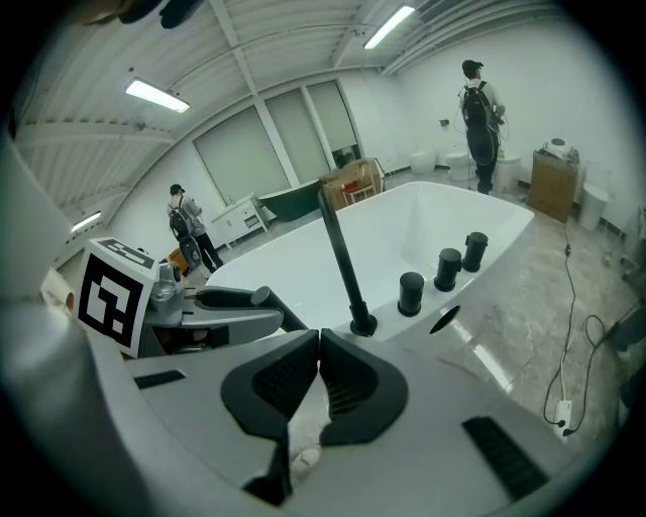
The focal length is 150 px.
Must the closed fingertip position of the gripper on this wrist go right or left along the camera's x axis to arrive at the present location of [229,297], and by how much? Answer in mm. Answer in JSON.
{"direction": "left", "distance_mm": 109}

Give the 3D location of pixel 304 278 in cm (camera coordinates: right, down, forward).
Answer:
(-12.9, 15.8, 99.1)

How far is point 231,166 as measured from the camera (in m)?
2.80

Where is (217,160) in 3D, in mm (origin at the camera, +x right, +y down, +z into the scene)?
(-2358, -2094, 2650)

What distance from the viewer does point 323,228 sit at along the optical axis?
90.0cm

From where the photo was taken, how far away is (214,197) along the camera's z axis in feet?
9.73

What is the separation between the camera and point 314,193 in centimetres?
294.4

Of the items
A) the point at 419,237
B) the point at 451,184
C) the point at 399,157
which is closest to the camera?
the point at 419,237

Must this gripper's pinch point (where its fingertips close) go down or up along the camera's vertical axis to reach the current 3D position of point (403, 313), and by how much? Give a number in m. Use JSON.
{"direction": "down", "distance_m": 0.069}

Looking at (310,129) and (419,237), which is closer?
(419,237)

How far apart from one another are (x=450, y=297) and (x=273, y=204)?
3.06 metres

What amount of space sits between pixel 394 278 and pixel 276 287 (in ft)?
2.54

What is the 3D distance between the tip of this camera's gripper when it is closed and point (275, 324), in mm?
58

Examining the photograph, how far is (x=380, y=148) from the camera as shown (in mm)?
3140

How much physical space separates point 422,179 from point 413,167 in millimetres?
516

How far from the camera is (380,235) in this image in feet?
3.13

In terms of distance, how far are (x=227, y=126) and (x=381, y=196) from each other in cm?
368.3

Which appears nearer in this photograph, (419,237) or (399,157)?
(419,237)

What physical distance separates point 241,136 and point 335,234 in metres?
3.82

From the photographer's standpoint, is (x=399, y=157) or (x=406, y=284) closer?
(x=406, y=284)

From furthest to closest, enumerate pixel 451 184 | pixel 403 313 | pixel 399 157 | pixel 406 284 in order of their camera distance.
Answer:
pixel 399 157 → pixel 451 184 → pixel 403 313 → pixel 406 284

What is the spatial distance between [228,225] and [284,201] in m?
1.30

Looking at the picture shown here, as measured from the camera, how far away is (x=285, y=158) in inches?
116.09

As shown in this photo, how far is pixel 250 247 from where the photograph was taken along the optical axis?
9.112 feet

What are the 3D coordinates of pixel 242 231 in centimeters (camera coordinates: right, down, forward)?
(-173.5, -48.4, 301.4)

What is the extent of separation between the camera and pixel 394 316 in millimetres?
286

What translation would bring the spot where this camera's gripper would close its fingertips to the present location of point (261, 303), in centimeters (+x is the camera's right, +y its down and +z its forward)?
(-6.1, 0.1, 5.0)
